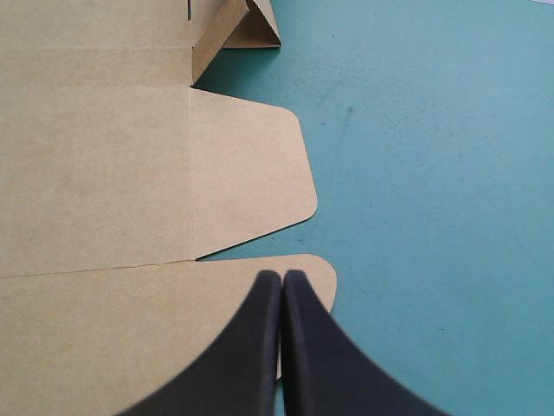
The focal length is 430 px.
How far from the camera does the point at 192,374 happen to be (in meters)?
0.070

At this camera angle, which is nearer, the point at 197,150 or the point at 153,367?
the point at 153,367

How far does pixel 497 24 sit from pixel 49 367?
632 millimetres

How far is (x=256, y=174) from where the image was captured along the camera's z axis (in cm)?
35.7

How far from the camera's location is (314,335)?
8.4 centimetres

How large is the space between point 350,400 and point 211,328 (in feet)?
0.708

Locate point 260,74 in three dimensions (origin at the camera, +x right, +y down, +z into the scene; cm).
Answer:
(-1.6, -12.1, 45.6)

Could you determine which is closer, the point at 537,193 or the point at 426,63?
the point at 537,193

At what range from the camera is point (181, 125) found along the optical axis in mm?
388

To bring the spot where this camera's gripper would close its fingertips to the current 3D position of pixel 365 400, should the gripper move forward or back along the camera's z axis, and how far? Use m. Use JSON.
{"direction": "back", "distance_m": 0.060}

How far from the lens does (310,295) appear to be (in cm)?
10.2

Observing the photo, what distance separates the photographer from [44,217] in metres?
0.307

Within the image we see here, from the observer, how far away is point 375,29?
54.2cm

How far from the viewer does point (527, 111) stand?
451 millimetres

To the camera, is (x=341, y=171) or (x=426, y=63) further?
(x=426, y=63)

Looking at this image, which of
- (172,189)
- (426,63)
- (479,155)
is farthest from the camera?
(426,63)

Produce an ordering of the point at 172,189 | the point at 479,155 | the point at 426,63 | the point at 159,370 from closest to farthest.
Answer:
1. the point at 159,370
2. the point at 172,189
3. the point at 479,155
4. the point at 426,63

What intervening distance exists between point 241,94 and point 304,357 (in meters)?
0.375

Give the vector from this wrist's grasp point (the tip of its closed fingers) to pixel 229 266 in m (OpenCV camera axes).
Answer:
(-0.033, 0.022, 0.173)

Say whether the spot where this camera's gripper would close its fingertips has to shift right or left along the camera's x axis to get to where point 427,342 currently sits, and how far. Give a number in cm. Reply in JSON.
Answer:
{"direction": "right", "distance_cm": 9.5}

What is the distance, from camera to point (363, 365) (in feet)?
0.246

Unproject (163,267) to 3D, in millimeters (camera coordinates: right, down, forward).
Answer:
(-76, 54, 290)

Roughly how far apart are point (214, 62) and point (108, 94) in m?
0.117

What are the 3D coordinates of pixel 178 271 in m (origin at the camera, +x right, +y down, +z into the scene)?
(-0.066, 0.056, 0.289)

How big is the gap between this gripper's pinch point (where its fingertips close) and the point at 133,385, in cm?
16.2

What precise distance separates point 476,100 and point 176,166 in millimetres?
321

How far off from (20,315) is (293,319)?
23.5 cm
